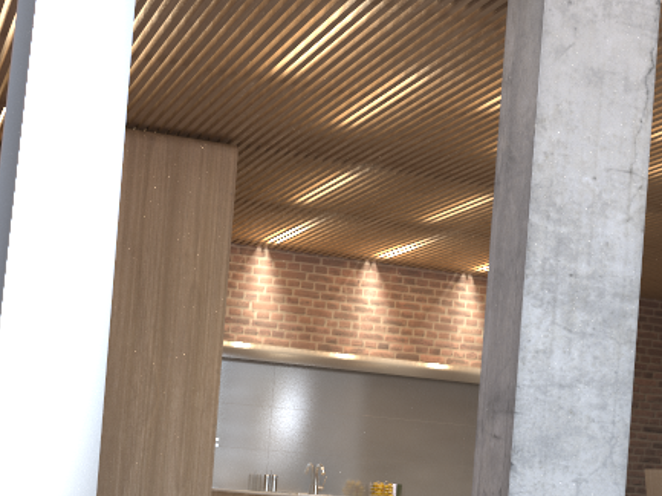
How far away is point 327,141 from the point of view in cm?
923

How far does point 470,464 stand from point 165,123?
5.77 metres

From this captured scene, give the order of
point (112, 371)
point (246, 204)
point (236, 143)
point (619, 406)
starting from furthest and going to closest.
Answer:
point (246, 204), point (236, 143), point (112, 371), point (619, 406)

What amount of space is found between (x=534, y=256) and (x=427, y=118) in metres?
3.15

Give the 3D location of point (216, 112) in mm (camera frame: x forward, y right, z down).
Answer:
(8671, -727, -838)

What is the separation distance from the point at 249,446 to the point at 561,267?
24.8 ft

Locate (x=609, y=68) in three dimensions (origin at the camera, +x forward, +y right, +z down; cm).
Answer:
(564, 112, -71)

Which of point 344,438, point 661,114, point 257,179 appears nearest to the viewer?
point 661,114

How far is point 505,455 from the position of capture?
17.4ft

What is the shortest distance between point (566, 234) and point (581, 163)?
0.30 m

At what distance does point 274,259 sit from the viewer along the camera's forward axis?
13.4 meters

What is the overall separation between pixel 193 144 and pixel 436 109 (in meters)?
1.76

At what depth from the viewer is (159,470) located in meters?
8.70

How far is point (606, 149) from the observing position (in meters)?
5.59

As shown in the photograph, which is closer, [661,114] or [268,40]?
[268,40]

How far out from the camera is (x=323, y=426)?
12863 millimetres

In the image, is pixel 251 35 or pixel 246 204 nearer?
pixel 251 35

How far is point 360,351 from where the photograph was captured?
1356 cm

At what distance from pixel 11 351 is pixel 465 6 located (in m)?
5.86

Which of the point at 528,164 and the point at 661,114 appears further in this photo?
the point at 661,114

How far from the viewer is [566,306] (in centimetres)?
544

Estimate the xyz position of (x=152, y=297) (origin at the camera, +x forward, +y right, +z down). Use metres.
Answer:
(8.85, -1.18, 0.33)

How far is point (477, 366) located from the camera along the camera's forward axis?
45.8 ft
